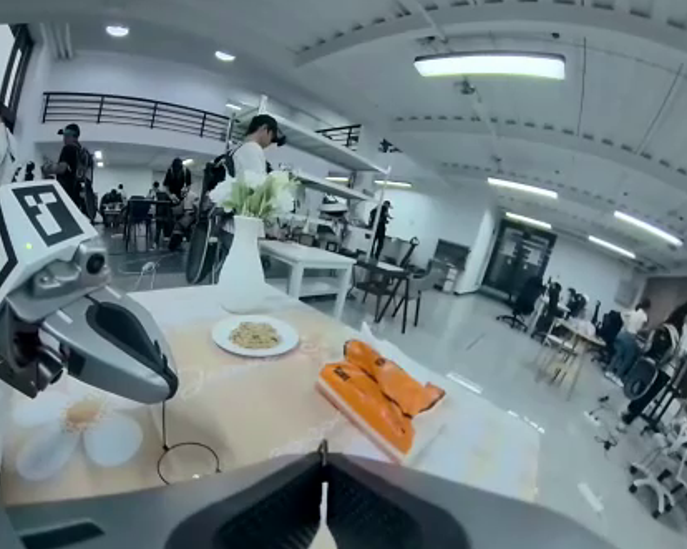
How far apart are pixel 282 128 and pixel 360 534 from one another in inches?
108.42

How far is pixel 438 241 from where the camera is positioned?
18.637 ft

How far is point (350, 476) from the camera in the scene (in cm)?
7.4

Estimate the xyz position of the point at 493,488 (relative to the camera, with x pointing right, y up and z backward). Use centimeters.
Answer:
(17.5, -22.8, -18.9)

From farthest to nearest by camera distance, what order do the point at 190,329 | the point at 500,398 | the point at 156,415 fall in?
the point at 500,398 → the point at 190,329 → the point at 156,415

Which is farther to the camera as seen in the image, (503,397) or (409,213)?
(409,213)

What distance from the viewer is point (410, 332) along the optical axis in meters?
2.884

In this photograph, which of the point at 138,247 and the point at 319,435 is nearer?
the point at 319,435

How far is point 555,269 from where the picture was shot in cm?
480.8

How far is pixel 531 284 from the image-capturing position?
4447 mm

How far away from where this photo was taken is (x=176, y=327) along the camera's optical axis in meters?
0.392

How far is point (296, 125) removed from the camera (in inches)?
89.11

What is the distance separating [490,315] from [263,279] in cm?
529.4

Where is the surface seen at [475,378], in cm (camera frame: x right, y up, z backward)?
(127.8, -94.5, -208.0)

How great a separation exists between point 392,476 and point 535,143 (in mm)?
3972

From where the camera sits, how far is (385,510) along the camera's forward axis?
5.2 cm

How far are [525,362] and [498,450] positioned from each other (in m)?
3.393
